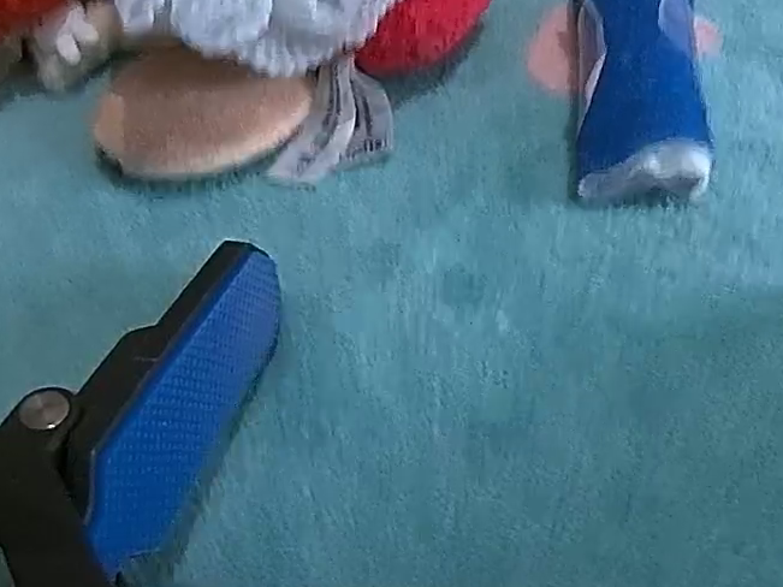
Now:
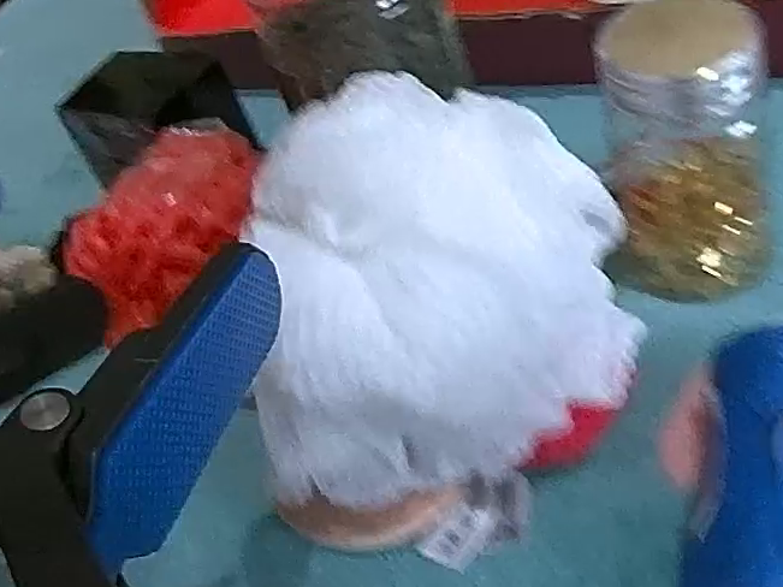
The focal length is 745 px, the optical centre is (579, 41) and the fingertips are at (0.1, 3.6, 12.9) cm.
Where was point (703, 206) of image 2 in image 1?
out of view
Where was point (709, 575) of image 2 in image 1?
[611, 135]
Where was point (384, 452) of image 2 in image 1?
out of view
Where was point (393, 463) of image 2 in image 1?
out of view
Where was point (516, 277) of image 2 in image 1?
out of view
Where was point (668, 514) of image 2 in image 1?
[548, 110]
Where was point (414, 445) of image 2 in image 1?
out of view
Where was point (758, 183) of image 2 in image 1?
out of view
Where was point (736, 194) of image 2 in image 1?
out of view
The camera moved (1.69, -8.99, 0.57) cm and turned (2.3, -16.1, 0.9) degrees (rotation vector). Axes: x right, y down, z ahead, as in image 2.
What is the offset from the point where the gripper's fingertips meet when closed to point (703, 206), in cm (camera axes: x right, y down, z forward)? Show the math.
In image 1: out of view, so can't triangulate
Depth by eye ≈ 19.1 cm
Right of the camera = (x - centre x) · depth / focal length = (703 - 579) · 19.1 / 745 = 3.2 cm
Down from the camera = (y - centre y) · depth / focal length = (206 - 41) · 19.1 / 745 = 4.2 cm
From the fingertips = (right, down, depth) - fingertips = (3.2, 4.2, 19.1) - (0.1, 3.6, 12.9) = (3.1, 0.6, 6.2) cm
Between the fingers? no
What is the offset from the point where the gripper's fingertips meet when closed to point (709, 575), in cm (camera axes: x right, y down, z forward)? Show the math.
In image 1: (611, 135)
Lens distortion: too large to triangulate
Depth by eye ≈ 12.7 cm
Right of the camera ≈ 2.8 cm
Down from the camera ≈ 11.4 cm
From the fingertips = (right, down, depth) - fingertips = (2.8, 11.4, 12.7) - (0.1, 3.6, 12.9) = (2.7, 7.8, -0.2) cm
Between the fingers? no
